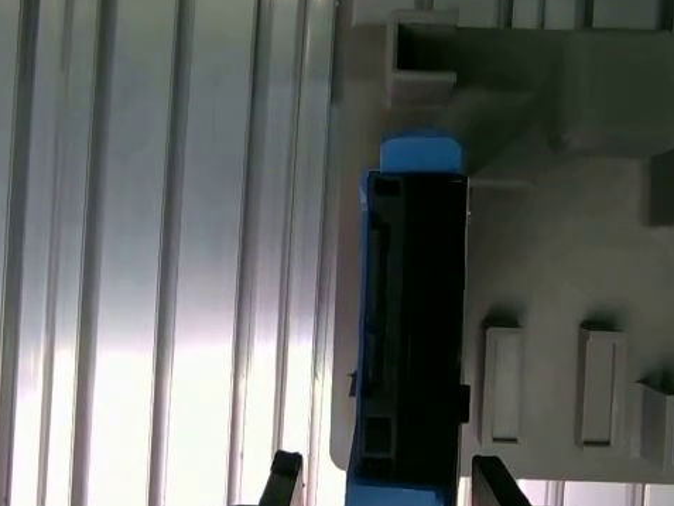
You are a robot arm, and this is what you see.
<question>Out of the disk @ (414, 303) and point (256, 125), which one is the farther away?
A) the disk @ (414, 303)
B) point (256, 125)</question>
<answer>B)</answer>
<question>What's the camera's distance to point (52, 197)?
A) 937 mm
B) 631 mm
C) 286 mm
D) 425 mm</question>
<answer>C)</answer>
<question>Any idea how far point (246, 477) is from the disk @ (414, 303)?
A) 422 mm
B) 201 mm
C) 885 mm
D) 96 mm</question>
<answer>B)</answer>
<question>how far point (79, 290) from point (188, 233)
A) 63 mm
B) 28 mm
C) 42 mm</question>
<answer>A)</answer>
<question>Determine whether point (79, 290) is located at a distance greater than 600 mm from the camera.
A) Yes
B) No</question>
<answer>B)</answer>
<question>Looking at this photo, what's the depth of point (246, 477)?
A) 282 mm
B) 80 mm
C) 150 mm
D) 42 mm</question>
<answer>A)</answer>
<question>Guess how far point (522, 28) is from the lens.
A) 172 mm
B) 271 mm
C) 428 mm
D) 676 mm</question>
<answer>B)</answer>
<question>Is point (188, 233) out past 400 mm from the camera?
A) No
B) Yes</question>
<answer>A)</answer>
